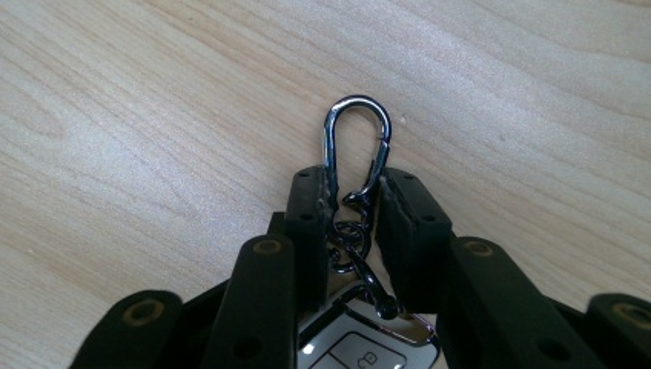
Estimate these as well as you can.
camera depth of the silver carabiner at (356, 97)	10.3 centimeters.
estimated depth of the car key fob at (361, 349)	9.8 centimeters.
the spot at pixel (68, 352) depth value	11.5 centimeters.
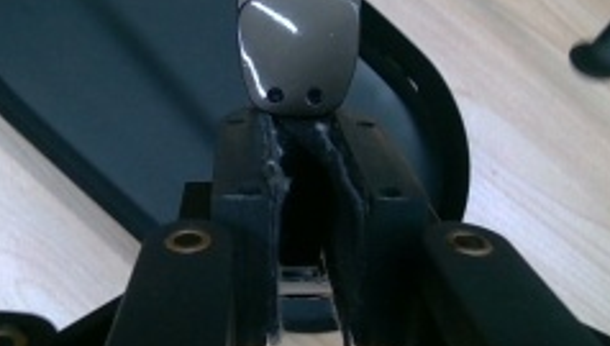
camera depth of the dark metal keychain clip at (298, 32)	9.5 centimeters.
estimated depth of the spot at pixel (44, 14)	26.8 centimeters.
the spot at pixel (39, 196) depth value	26.2 centimeters.
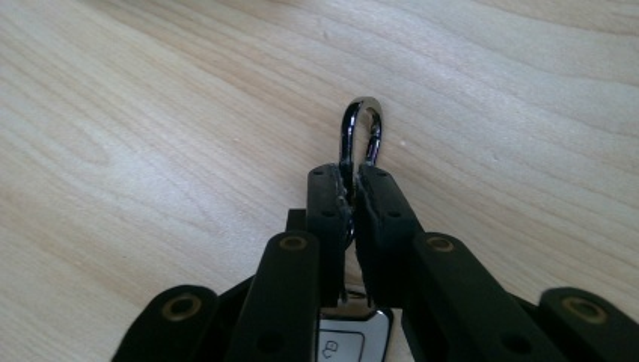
camera depth of the spot at pixel (59, 269)	12.6 centimeters.
estimated depth of the spot at pixel (76, 118)	12.1 centimeters.
the spot at pixel (103, 153) depth value	12.2 centimeters.
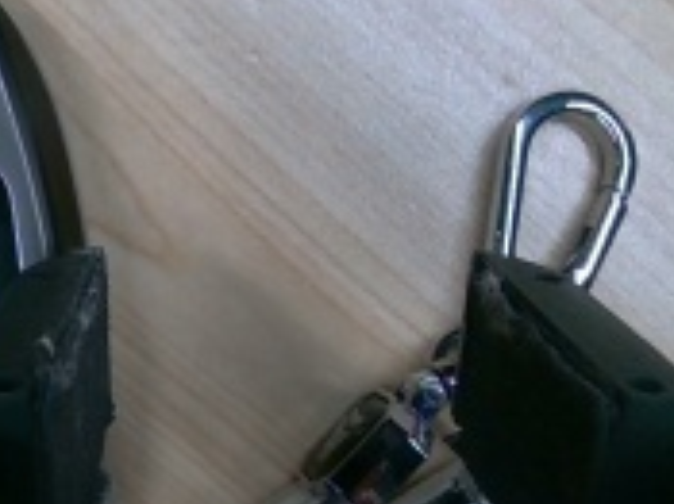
camera depth of the carabiner at (560, 182)	13.9 centimeters.
estimated depth of the spot at pixel (217, 502)	12.8 centimeters.
the spot at pixel (159, 252) depth value	12.6 centimeters.
